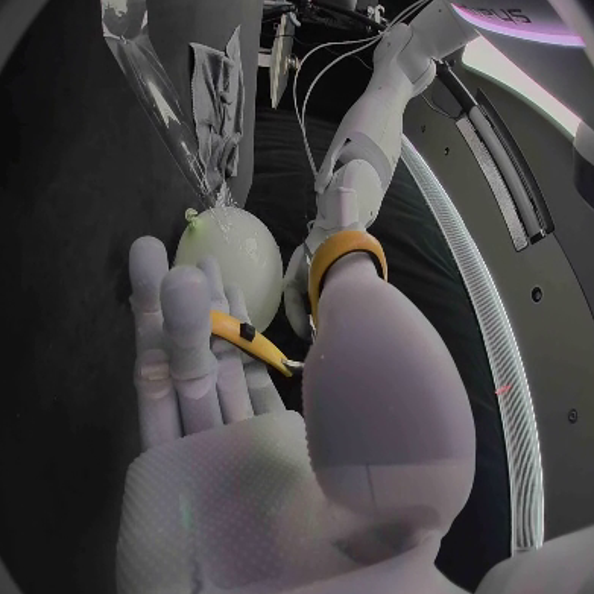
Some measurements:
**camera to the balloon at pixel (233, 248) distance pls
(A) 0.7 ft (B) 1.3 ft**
(A) 0.7 ft

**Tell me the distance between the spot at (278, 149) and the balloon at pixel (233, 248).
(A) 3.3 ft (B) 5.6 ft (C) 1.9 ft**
(B) 5.6 ft

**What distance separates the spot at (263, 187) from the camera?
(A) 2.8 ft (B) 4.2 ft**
(B) 4.2 ft

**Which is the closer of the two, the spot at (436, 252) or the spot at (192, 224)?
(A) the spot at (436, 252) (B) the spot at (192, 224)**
(B) the spot at (192, 224)

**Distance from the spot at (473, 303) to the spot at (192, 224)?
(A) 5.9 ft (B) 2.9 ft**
(A) 5.9 ft

